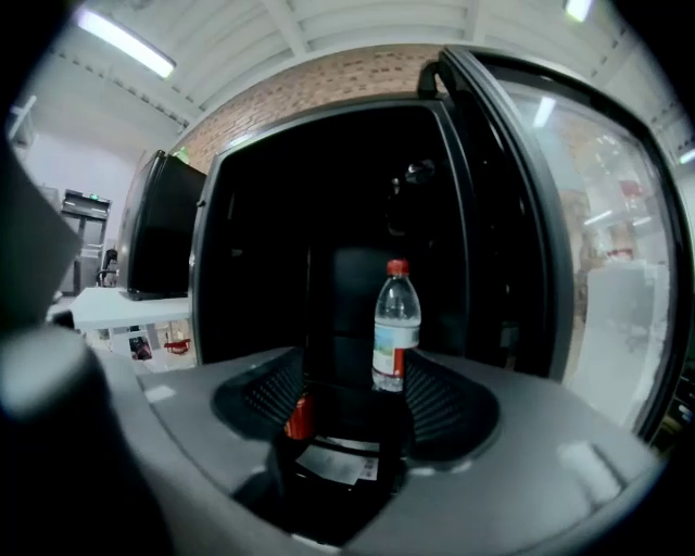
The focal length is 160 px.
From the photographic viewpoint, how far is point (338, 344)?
0.45m

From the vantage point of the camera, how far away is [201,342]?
0.18 m

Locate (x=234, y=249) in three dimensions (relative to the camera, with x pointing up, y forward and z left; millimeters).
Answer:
(42, 240, 192)

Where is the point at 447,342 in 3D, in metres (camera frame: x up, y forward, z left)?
(-0.065, 0.134, -0.093)

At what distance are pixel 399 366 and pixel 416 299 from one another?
88 millimetres

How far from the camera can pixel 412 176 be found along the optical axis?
0.547 ft

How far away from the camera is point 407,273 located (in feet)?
0.70

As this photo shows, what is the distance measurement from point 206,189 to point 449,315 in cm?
36.8

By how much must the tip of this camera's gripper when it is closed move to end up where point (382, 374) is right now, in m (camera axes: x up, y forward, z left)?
(-0.078, 0.086, -0.051)

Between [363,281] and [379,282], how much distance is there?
0.04 meters

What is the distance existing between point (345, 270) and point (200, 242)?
34.3cm

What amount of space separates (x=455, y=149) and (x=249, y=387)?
0.708ft

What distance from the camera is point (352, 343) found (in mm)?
439

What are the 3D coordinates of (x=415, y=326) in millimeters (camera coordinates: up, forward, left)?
(-65, 192, -83)

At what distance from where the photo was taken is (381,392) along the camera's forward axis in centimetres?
19.2

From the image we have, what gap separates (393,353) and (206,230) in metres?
0.31

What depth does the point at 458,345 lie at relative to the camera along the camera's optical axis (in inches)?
4.44

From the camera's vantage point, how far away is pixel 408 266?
21.7cm

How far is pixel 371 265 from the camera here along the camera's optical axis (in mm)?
442
